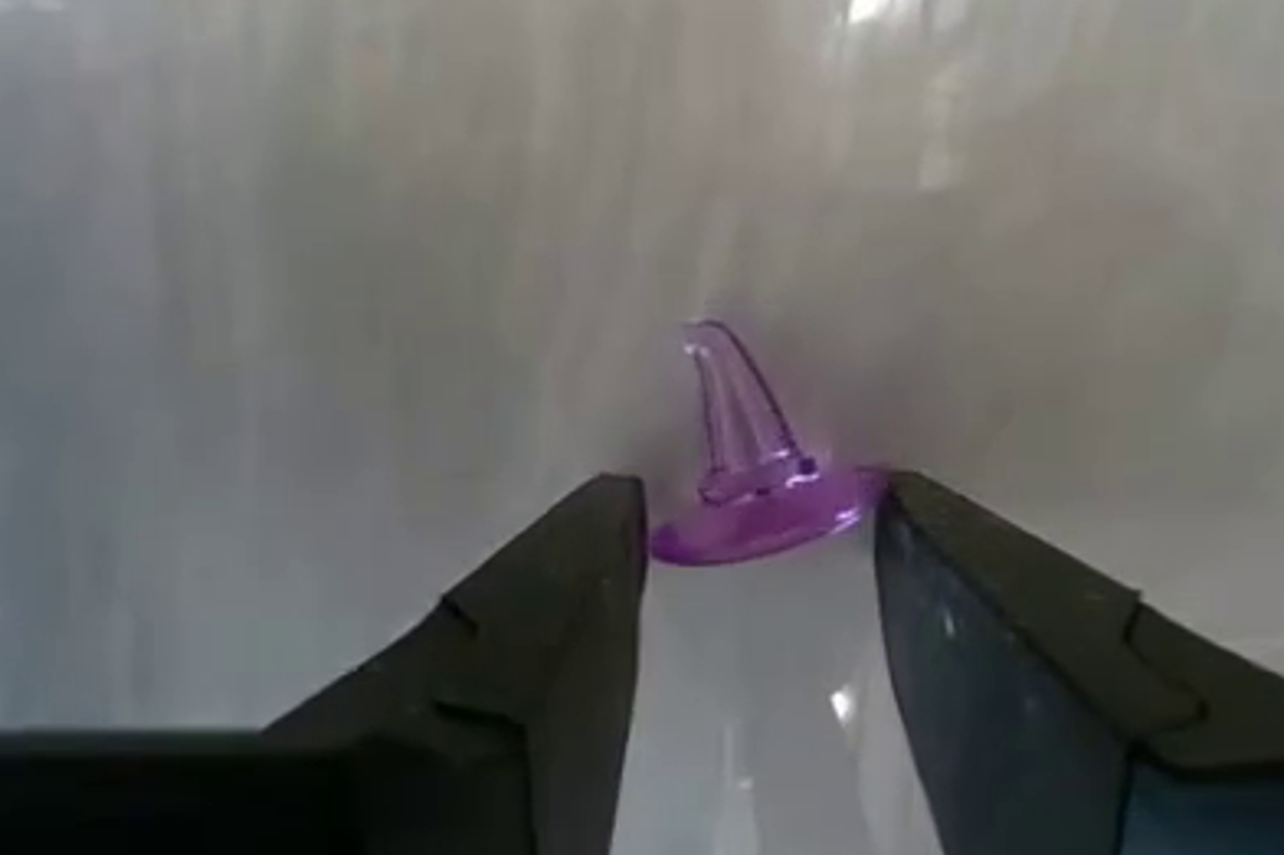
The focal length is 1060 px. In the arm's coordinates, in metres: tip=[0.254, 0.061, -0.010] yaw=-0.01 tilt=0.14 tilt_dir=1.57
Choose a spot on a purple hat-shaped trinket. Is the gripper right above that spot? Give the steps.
Purple hat-shaped trinket: at (777, 499)
Where the gripper would land: (759, 513)
Gap right in the picture ≈ 0.001 m
Gap up in the picture ≈ 0.003 m
Picture right, in the arm's axes = (cos(yaw), sin(yaw)) = (cos(-0.01), sin(-0.01)) = (1.000, -0.010)
Picture up, in the arm's axes = (-sin(yaw), cos(yaw)) = (0.010, 1.000)
Move = gap right × picture right + gap up × picture up = 0.001 × (1.000, -0.010) + 0.003 × (0.010, 1.000) = (0.001, 0.003) m
Goal = tip + move = (0.254, 0.061) + (0.001, 0.003) = (0.255, 0.064) m
Distance to move = √(0.001² + 0.003²) = 0.003 m
Lined up (within 0.02 m)? 0.003 < 0.02, so yes
